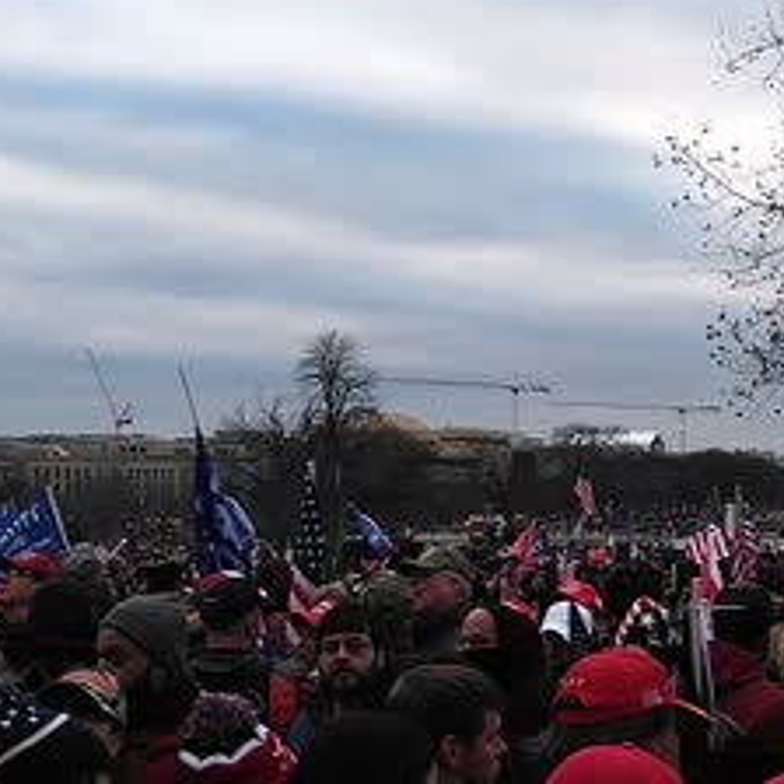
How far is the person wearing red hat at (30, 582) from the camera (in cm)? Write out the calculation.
Endpoints: (54, 557), (6, 619)
Physical size ≈ 41.4 cm
Apparent size = √((54 − 6)² + (619 − 557)²) = 78 px
Focal length ≈ 2000 px
Distance = focal length × physical size / apparent size = 2000 × 41.4 / 78 = 1061.5 cm
